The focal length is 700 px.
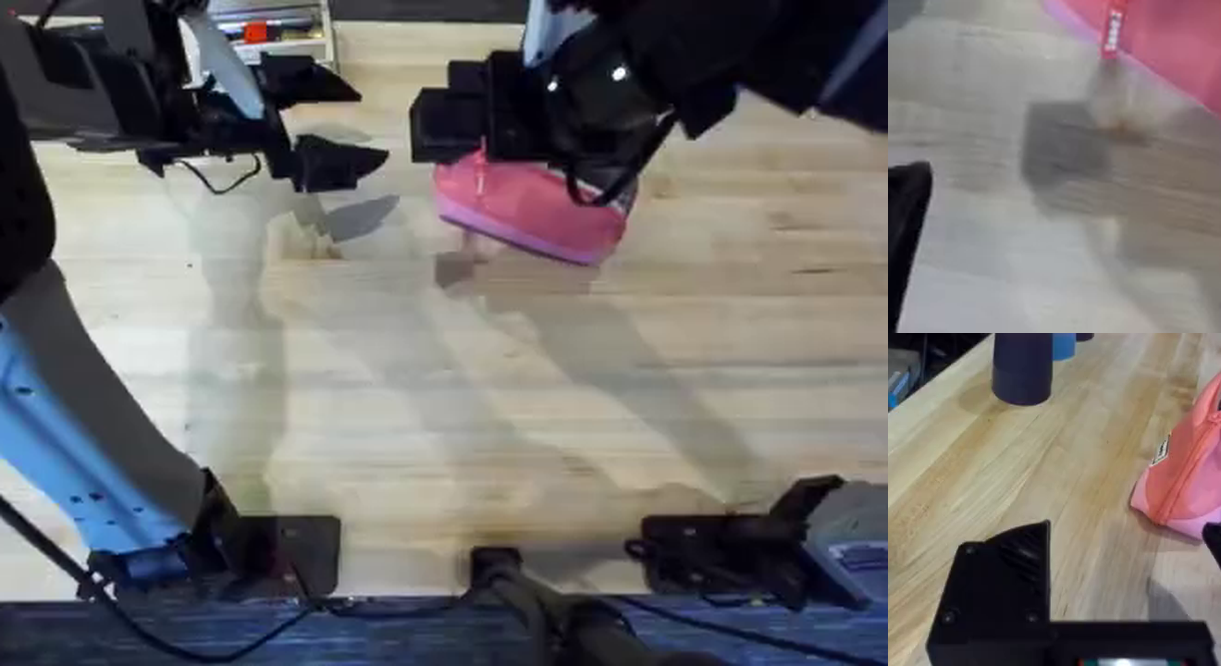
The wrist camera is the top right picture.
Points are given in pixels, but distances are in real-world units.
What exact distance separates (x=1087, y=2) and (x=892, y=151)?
0.509 feet

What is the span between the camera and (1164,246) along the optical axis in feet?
1.220

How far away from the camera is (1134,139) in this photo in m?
0.367

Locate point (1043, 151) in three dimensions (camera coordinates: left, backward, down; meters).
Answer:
(0.006, -0.378, -0.009)

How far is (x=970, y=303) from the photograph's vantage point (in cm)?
39.9

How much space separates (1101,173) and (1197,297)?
0.082m

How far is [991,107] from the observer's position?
38.0 centimetres

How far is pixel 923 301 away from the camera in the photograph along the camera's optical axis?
405 mm

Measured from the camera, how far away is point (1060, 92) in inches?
14.61

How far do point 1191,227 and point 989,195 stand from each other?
0.363 ft

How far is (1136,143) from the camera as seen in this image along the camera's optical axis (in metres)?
0.367

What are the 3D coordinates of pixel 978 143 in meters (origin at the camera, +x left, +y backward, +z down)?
(0.042, -0.385, -0.013)

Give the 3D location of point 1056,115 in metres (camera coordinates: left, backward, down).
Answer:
(-0.001, -0.373, -0.028)

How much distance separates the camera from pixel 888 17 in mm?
384

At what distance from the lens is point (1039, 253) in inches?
15.22

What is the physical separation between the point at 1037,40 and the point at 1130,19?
0.090 meters

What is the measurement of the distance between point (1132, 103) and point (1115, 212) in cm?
5.9
